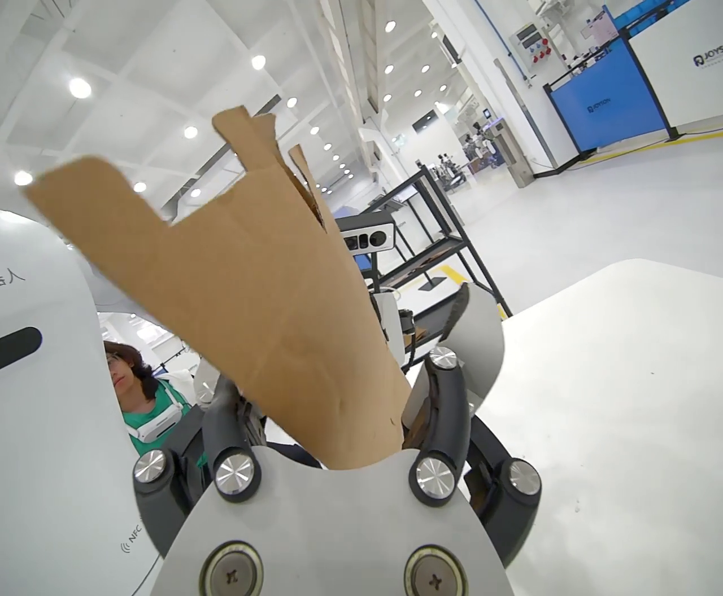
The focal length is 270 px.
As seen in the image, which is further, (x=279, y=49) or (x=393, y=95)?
(x=393, y=95)

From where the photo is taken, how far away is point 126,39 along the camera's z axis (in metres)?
2.249

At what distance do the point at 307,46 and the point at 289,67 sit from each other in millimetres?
373

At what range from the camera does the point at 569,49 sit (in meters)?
3.386

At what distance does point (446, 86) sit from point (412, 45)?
3.159 feet

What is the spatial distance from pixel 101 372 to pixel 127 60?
3.699m

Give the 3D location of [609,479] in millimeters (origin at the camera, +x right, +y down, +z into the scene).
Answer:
(270, 187, 247)

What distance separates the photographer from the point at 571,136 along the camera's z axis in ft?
10.489

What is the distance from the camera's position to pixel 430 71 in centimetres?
482.1

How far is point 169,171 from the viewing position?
418.8 cm

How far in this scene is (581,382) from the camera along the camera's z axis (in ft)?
1.162

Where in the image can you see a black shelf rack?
(446, 242)

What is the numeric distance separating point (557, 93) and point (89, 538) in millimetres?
4874

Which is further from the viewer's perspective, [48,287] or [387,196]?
[387,196]

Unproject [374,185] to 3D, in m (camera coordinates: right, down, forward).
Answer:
(0.553, -2.156, 5.321)

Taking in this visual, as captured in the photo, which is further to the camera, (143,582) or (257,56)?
(257,56)

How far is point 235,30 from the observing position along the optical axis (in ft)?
9.322

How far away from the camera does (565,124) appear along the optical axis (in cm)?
317.7
